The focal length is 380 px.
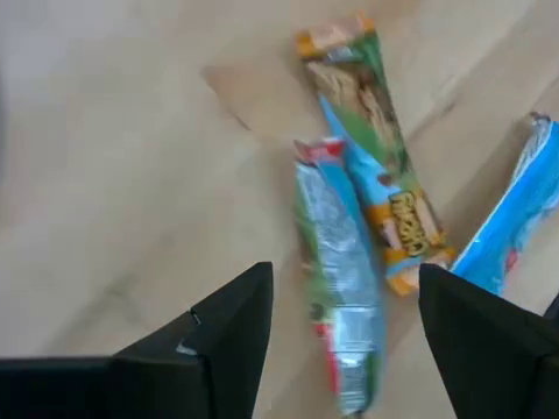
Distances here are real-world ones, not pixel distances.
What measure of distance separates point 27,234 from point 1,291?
0.02m

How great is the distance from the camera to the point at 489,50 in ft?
0.69

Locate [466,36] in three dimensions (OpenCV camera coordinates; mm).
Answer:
(106, -98, 206)

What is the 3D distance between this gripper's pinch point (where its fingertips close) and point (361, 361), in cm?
7.1

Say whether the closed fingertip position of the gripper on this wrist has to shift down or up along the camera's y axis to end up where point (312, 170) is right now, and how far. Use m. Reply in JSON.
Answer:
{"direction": "up", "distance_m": 0.037}

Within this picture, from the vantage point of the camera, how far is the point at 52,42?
0.16 meters

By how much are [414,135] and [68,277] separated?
0.580 feet

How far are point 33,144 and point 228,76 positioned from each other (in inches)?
3.35

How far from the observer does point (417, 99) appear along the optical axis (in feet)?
0.65

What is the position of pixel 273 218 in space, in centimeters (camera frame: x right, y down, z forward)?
(-0.3, 0.4, 18.1)

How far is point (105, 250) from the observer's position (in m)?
0.17

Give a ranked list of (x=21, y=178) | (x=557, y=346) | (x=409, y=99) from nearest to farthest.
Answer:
(x=557, y=346)
(x=21, y=178)
(x=409, y=99)

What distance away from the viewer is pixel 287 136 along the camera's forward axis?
0.599 ft

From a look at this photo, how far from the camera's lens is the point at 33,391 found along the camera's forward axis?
37 millimetres

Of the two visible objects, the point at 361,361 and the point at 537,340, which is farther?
the point at 361,361

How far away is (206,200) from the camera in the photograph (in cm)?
17.5

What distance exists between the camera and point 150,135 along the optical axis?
17.0 centimetres

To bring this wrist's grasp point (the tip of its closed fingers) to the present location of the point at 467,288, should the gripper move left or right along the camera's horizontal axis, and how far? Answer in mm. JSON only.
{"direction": "right", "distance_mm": 24}

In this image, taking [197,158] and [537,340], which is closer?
[537,340]

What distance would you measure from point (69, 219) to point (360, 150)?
12.9 centimetres

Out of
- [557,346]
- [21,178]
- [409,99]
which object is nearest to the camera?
[557,346]

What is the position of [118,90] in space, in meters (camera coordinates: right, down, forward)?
(-0.068, -0.051, 0.167)

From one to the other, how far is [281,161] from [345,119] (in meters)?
0.04

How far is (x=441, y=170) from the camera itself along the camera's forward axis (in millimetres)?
202

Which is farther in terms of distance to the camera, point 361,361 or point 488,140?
point 488,140

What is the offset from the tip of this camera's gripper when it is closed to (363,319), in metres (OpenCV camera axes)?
(0.017, 0.028, 0.053)
